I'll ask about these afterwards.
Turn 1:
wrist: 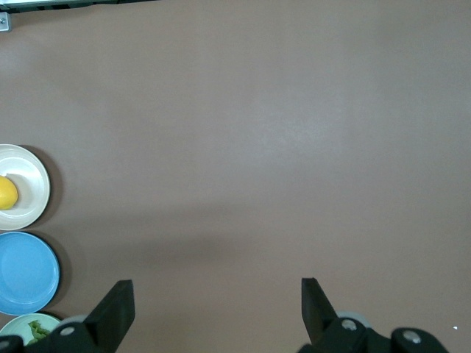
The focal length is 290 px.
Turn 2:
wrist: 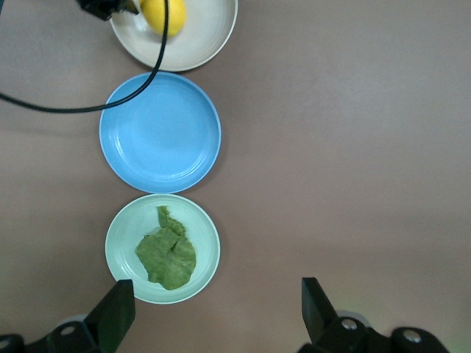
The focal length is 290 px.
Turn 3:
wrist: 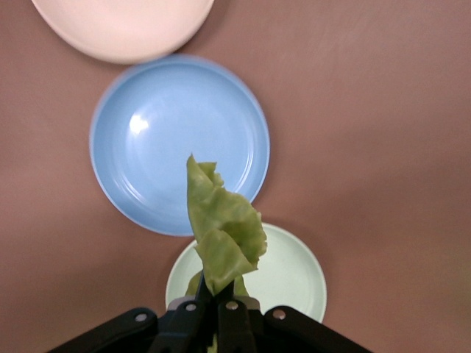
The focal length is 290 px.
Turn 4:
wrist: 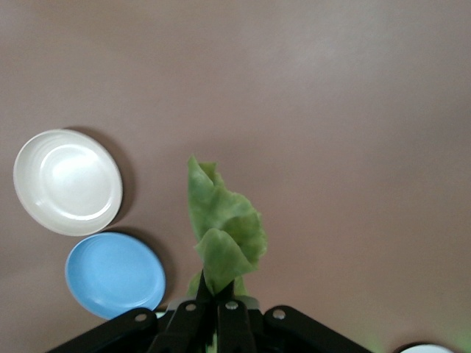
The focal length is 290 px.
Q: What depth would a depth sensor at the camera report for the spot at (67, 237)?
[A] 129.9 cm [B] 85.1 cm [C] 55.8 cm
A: C
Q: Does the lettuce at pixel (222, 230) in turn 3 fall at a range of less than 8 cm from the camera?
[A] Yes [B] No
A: B
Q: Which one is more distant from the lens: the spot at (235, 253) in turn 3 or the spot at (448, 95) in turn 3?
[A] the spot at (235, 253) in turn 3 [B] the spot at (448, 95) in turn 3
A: B
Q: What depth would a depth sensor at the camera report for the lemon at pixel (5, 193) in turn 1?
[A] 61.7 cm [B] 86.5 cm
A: A
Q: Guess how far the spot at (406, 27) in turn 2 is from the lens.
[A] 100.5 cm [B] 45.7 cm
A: B
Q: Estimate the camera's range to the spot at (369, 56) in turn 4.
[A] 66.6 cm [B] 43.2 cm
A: B
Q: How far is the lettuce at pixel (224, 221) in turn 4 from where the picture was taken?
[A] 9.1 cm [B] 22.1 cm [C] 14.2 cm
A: C
